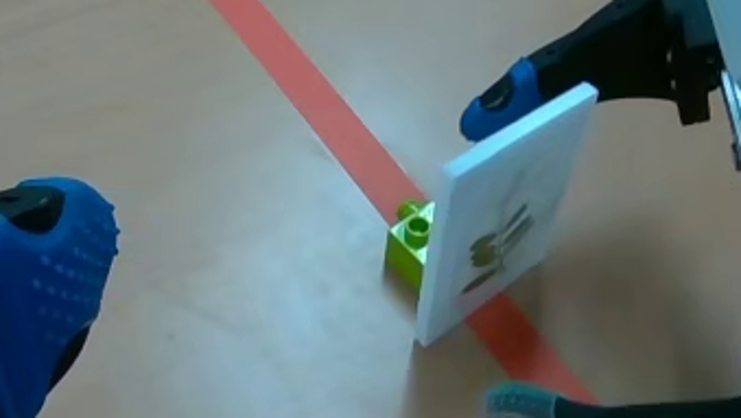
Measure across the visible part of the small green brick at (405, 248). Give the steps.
True size ≈ 2.8 cm
Edges: (400, 280), (414, 202)
Size in pixels = √((414 − 400)² + (280 − 202)²) = 79 px
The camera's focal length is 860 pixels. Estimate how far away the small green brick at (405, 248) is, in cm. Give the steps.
Depth = focal length × true size ÷ size in pixels = 860 × 2.8 ÷ 79 = 30.5 cm
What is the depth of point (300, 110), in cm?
34.9
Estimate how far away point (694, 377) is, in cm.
29.8
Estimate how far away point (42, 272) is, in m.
0.096
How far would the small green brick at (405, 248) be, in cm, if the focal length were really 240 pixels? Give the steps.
Depth = focal length × true size ÷ size in pixels = 240 × 2.8 ÷ 79 = 8.5 cm
